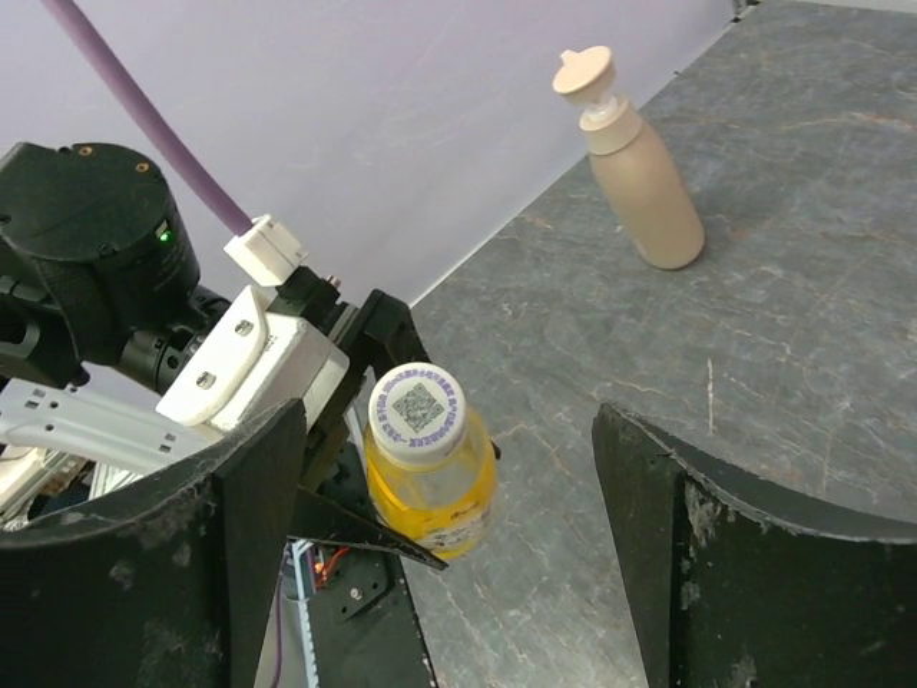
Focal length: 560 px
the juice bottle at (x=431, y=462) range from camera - 0.17 meters.
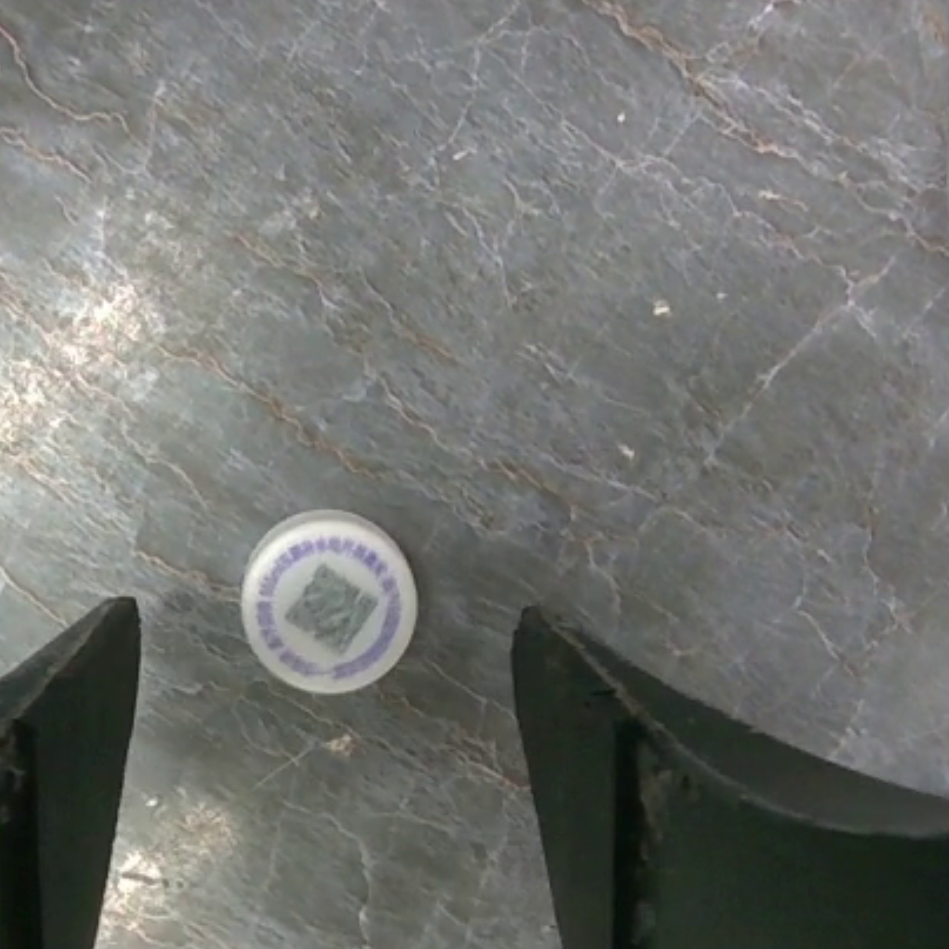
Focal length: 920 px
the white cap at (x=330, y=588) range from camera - 0.16 meters.
